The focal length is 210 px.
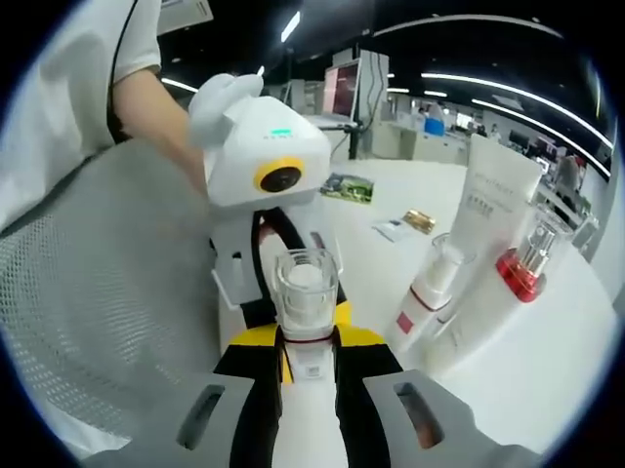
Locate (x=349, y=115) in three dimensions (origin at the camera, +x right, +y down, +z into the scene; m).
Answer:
(0.137, -0.411, 0.614)

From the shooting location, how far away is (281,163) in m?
0.09

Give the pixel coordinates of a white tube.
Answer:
[493,210]

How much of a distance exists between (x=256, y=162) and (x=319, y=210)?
7.9 centimetres

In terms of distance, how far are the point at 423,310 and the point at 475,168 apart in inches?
4.17

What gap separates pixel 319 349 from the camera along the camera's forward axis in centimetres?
10.1

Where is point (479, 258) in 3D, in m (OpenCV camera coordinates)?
(0.122, 0.017, 0.111)

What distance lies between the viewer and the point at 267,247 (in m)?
0.29

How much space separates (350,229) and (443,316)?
211 mm

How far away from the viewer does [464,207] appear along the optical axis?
0.12 metres

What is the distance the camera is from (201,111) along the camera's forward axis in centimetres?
8.0

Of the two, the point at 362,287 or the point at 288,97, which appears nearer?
the point at 362,287

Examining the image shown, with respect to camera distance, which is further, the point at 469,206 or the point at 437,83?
the point at 437,83

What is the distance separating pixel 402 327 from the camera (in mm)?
135

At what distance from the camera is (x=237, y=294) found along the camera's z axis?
124 millimetres

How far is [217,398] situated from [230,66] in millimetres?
5093

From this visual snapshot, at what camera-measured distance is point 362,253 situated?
0.935 feet

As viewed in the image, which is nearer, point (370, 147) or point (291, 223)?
point (291, 223)
